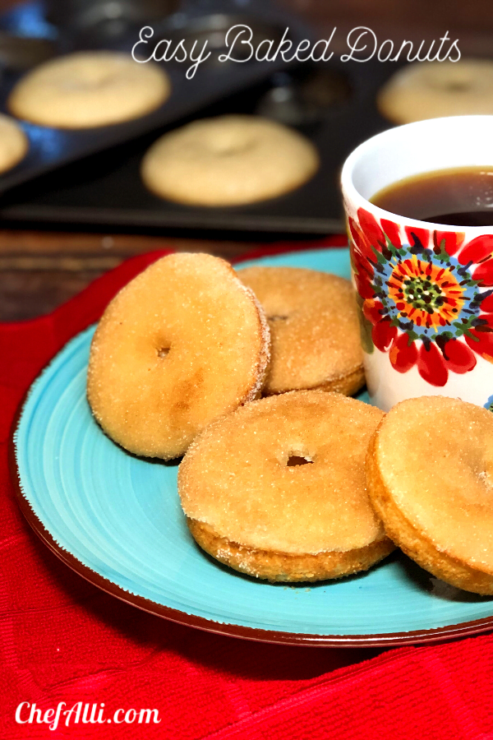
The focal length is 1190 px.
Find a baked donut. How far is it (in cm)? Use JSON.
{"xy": [285, 491], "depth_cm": 48.0}
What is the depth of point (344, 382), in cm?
57.7
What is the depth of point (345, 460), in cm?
49.6
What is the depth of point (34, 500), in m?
0.522
